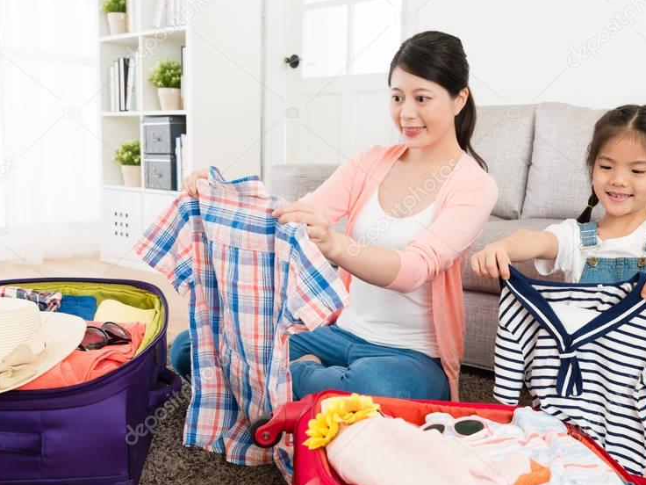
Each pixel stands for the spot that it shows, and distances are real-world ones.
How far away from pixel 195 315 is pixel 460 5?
2.22m

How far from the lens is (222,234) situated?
45.4 inches

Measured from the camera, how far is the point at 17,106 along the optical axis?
329cm

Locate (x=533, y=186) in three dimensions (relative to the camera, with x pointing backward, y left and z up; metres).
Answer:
(-2.18, -0.69, 0.18)

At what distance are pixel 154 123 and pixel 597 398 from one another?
8.50 feet

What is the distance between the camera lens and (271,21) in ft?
11.6

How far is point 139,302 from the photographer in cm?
150

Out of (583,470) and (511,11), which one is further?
(511,11)

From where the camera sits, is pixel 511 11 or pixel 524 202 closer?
pixel 524 202

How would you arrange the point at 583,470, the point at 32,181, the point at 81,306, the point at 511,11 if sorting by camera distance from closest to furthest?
1. the point at 583,470
2. the point at 81,306
3. the point at 511,11
4. the point at 32,181

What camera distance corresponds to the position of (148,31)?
3.17 m

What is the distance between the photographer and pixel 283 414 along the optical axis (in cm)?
98

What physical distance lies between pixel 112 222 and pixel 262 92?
100 centimetres

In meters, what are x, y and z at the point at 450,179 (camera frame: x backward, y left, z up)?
(-1.29, -0.25, 0.12)

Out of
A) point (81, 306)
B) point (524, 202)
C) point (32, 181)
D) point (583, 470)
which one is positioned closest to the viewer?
point (583, 470)

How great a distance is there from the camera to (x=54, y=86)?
344 centimetres

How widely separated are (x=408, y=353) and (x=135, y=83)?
8.21 ft

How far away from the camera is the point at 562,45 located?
261 cm

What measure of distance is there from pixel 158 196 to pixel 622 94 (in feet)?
6.70

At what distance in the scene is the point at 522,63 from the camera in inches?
108

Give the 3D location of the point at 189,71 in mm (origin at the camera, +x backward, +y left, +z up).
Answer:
(-3064, 596, 762)

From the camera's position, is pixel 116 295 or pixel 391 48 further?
pixel 391 48

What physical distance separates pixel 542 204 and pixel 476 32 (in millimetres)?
1072
